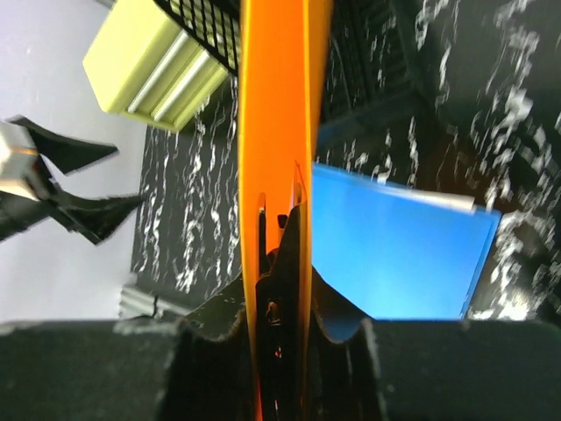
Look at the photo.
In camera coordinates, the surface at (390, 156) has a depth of 0.508 m.
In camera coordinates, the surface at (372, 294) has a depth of 0.500 m.
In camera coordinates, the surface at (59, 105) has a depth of 0.774 m.
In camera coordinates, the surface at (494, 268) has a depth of 0.416 m.
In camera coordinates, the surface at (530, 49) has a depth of 0.412 m.
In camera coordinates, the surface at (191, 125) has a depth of 0.808 m.
